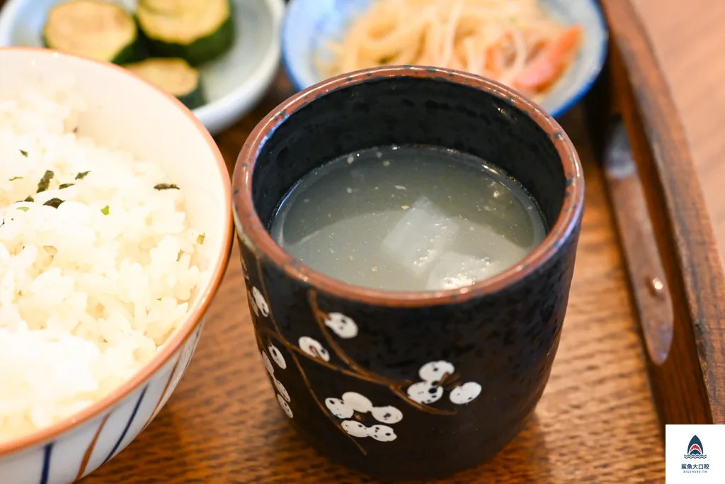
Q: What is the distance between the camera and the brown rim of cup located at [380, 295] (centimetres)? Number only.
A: 22.8
